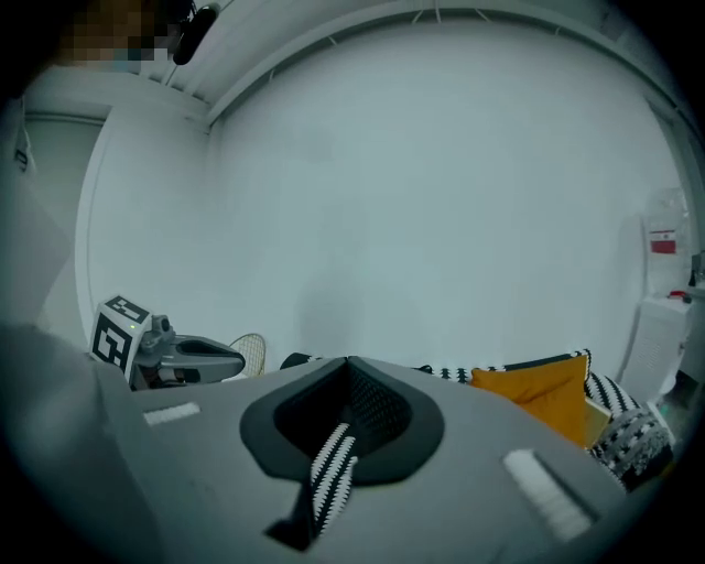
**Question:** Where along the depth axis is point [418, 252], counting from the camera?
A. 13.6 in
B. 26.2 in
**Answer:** B

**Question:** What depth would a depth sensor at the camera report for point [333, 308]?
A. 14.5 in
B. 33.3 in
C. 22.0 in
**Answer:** B

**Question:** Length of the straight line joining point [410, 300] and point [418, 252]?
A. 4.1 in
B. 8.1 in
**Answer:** B

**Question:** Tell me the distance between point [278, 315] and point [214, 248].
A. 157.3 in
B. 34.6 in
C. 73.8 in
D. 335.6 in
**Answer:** B

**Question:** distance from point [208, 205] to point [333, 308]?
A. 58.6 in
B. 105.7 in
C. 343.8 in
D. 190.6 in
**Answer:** A

